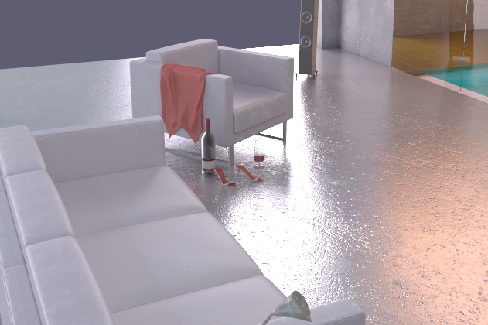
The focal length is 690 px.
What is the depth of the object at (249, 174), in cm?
512.4
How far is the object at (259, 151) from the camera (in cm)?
533.5
